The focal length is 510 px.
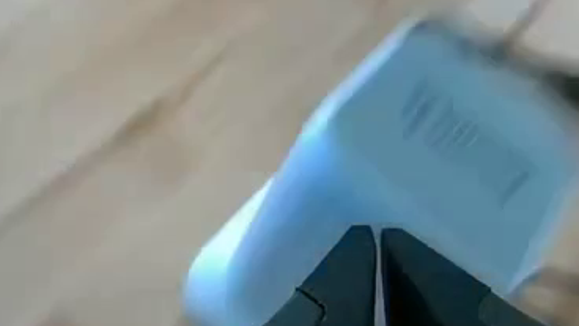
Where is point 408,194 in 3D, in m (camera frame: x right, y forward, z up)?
(0.026, 0.111, -0.007)

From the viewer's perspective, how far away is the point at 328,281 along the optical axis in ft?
0.250

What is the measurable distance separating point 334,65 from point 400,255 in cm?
23.9

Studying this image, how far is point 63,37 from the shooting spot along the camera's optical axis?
0.277 m

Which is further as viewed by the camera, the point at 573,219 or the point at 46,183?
the point at 573,219

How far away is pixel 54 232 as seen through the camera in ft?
0.771

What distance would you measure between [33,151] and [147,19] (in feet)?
0.318

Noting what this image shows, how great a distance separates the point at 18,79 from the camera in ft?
0.858

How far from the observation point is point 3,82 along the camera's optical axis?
0.259 metres

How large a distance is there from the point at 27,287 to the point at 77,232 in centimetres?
3.0

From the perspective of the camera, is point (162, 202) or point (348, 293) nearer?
point (348, 293)

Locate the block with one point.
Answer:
(436, 169)

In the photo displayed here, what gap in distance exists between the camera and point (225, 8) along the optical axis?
1.019ft

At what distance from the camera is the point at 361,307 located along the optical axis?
6.7 cm

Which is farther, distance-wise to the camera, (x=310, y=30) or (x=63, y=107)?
(x=310, y=30)

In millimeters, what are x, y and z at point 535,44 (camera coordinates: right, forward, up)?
(185, 367, 89)

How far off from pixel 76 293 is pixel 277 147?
119mm

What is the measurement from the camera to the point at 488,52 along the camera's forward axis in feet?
1.150
